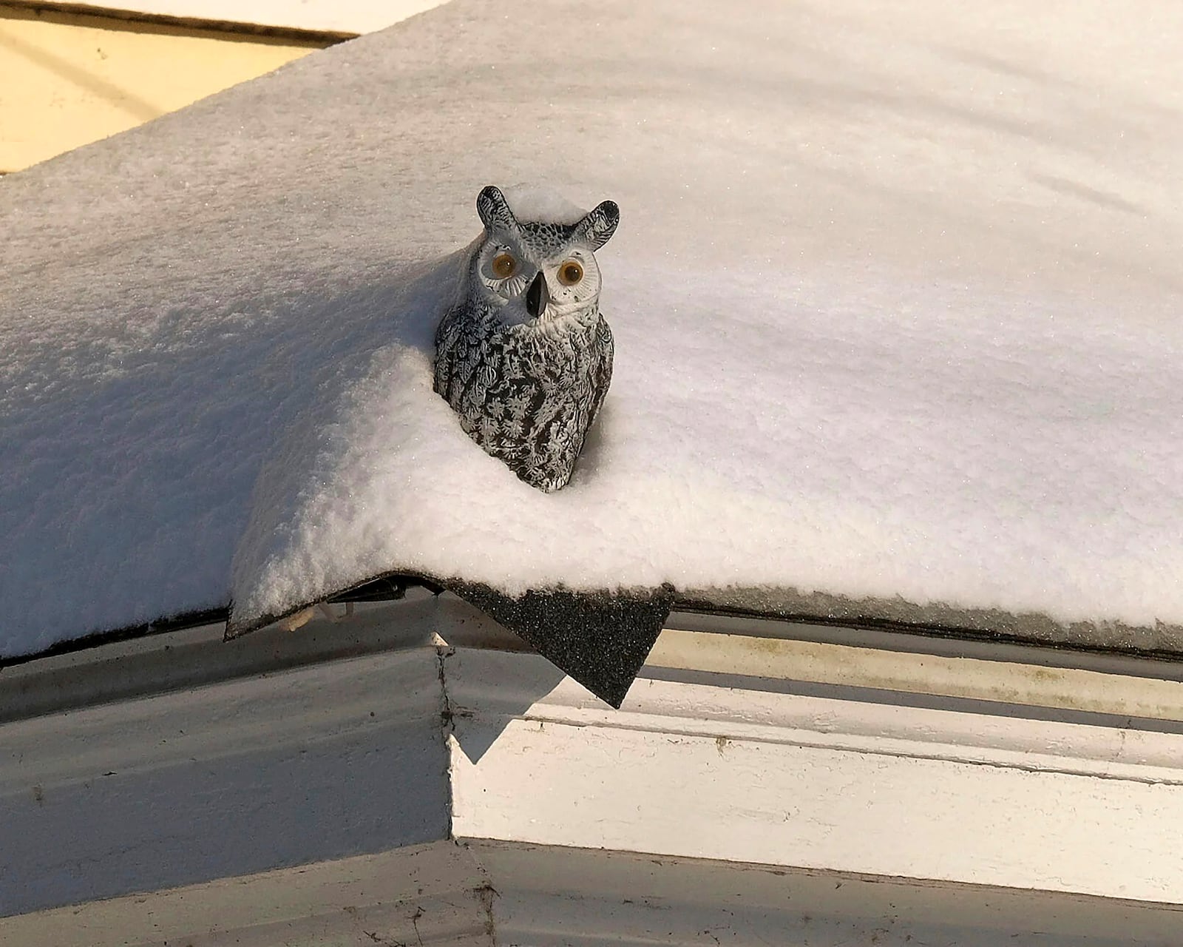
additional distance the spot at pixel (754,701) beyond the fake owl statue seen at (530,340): 27 centimetres
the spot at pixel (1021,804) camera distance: 197 centimetres
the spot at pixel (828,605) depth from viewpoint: 178 centimetres
